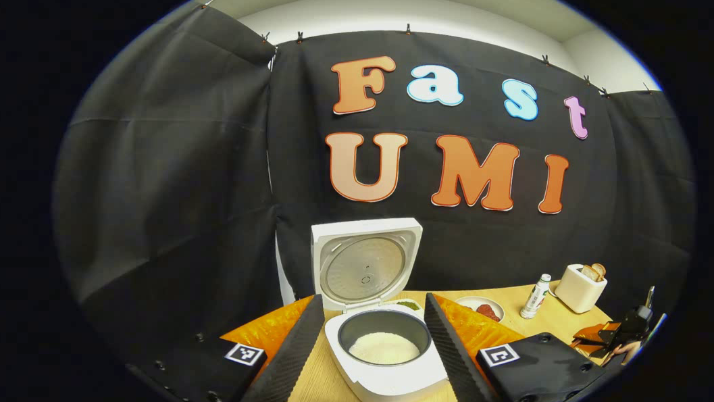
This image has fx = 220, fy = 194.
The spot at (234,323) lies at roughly 630mm from the camera.
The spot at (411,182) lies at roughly 830mm from the camera.
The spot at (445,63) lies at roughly 707mm from the camera.
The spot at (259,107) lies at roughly 819mm from the camera.
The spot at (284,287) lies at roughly 1031mm from the camera.
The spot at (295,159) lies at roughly 932mm from the camera.
